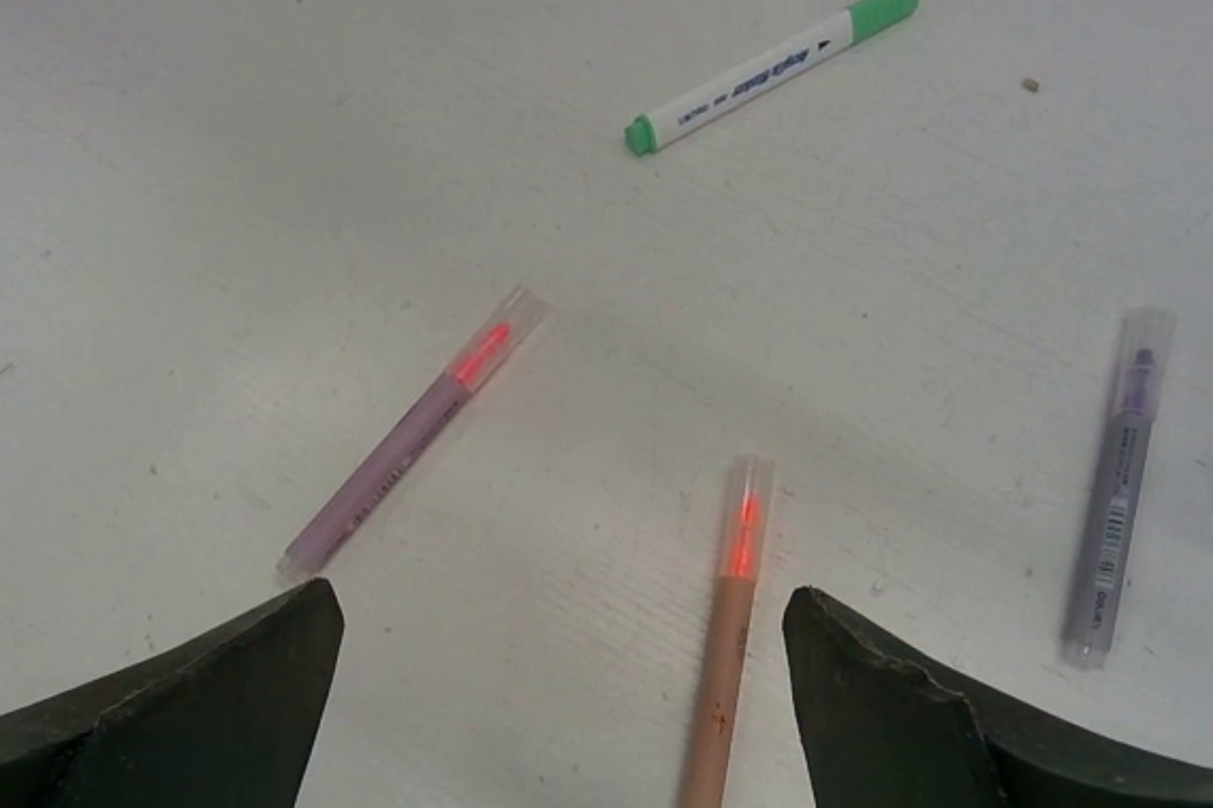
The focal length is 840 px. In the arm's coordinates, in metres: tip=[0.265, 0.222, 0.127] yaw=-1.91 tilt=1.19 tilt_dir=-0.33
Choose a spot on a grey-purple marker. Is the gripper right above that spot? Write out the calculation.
Grey-purple marker: at (1145, 336)
Where the gripper would land: (587, 678)
Gap right in the picture ≈ 0.183 m
Gap up in the picture ≈ 0.109 m
Picture right, in the arm's axes = (cos(yaw), sin(yaw)) = (cos(-1.91), sin(-1.91)) = (-0.333, -0.943)
Picture up, in the arm's axes = (-sin(yaw), cos(yaw)) = (0.943, -0.333)
Move = gap right × picture right + gap up × picture up = 0.183 × (-0.333, -0.943) + 0.109 × (0.943, -0.333) = (0.042, -0.209) m
Target = tip + move = (0.265, 0.222) + (0.042, -0.209) = (0.307, 0.013) m
Distance to move = √(0.042² + (-0.209)²) = 0.213 m
Lined up (within 0.02 m)? 0.213 ≥ 0.02, so no
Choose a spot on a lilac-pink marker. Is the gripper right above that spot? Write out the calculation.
Lilac-pink marker: at (520, 311)
Where the gripper would land: (587, 678)
Gap right in the picture ≈ -0.023 m
Gap up in the picture ≈ 0.119 m
Picture right, in the arm's axes = (cos(yaw), sin(yaw)) = (cos(-1.91), sin(-1.91)) = (-0.333, -0.943)
Picture up, in the arm's axes = (-sin(yaw), cos(yaw)) = (0.943, -0.333)
Move = gap right × picture right + gap up × picture up = -0.023 × (-0.333, -0.943) + 0.119 × (0.943, -0.333) = (0.120, -0.018) m
Target = tip + move = (0.265, 0.222) + (0.120, -0.018) = (0.385, 0.204) m
Distance to move = √(0.120² + (-0.018)²) = 0.121 m
Lined up (within 0.02 m)? 0.121 ≥ 0.02, so no
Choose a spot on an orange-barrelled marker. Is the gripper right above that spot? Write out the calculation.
Orange-barrelled marker: at (752, 479)
Where the gripper would land: (587, 678)
Gap right in the picture ≈ 0.052 m
Gap up in the picture ≈ 0.061 m
Picture right, in the arm's axes = (cos(yaw), sin(yaw)) = (cos(-1.91), sin(-1.91)) = (-0.333, -0.943)
Picture up, in the arm's axes = (-sin(yaw), cos(yaw)) = (0.943, -0.333)
Move = gap right × picture right + gap up × picture up = 0.052 × (-0.333, -0.943) + 0.061 × (0.943, -0.333) = (0.040, -0.069) m
Target = tip + move = (0.265, 0.222) + (0.040, -0.069) = (0.305, 0.153) m
Distance to move = √(0.040² + (-0.069)²) = 0.080 m
Lined up (within 0.02 m)? 0.080 ≥ 0.02, so no
